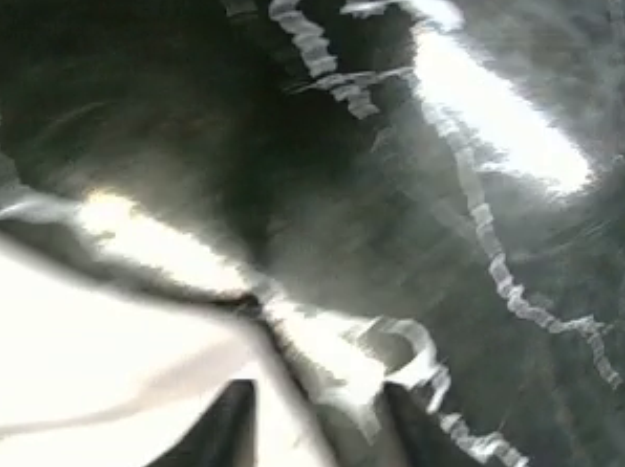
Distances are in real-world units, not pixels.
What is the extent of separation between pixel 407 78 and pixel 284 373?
7.0 cm

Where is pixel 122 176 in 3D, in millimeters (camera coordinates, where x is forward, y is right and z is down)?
(158, -36, -11)

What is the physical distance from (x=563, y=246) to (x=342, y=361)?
5.2 centimetres

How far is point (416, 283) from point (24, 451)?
0.316 feet

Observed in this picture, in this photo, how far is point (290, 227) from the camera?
164mm

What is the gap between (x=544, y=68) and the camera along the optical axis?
149mm

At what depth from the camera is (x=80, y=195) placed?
0.160 meters

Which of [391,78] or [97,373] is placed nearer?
[391,78]

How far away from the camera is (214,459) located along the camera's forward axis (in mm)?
105

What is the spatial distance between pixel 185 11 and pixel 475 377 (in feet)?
0.322

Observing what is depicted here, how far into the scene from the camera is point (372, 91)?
0.496 ft

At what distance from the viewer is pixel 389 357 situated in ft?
0.584

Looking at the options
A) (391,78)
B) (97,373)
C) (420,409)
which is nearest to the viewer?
(420,409)

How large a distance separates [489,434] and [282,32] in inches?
4.07

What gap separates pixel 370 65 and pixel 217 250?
0.047 meters

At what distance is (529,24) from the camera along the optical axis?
0.478 ft

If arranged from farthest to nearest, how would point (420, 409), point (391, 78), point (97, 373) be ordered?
point (97, 373) > point (391, 78) > point (420, 409)

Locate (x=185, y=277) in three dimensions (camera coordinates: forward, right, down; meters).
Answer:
(0.169, -0.026, 0.009)

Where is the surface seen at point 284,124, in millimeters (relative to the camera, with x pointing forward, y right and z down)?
(154, -5, -20)

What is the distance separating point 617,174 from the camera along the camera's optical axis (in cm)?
15.9

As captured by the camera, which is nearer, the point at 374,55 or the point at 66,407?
the point at 374,55

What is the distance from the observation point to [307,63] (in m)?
0.149
